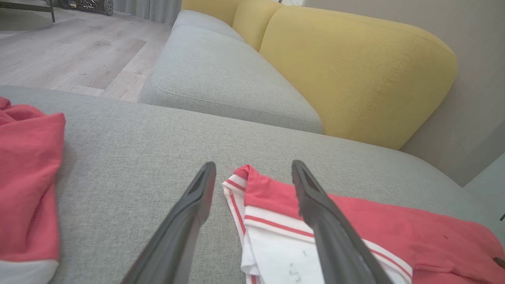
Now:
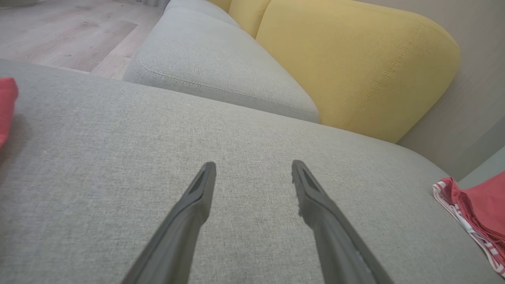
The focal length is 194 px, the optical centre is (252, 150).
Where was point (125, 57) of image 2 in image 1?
[136, 74]
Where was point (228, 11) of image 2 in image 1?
[232, 25]
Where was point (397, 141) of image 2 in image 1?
[399, 147]
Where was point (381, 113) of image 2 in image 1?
[382, 121]
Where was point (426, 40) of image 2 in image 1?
[422, 51]
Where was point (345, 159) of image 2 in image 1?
[345, 168]
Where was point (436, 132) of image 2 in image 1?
[439, 138]
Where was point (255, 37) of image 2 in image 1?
[258, 50]
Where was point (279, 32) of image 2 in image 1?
[282, 45]
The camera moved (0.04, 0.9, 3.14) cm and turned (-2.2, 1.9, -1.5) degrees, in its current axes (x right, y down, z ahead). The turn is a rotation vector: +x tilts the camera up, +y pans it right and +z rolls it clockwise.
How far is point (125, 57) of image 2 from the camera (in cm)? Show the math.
In image 1: (136, 74)
Lens distortion: small
With the camera's turn undone = (136, 74) rotated by (2.2, -1.9, 1.5) degrees = (127, 60)
Parallax in y = 60 - 57 = 3 px, too small to triangulate
Estimated depth ≈ 115.6 cm
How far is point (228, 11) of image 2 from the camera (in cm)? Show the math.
In image 1: (232, 25)
Lens distortion: small
With the camera's turn undone = (232, 25) rotated by (2.2, -1.9, 1.5) degrees = (228, 13)
Parallax in y = 13 - 11 = 2 px, too small to triangulate
Estimated depth ≈ 223.7 cm
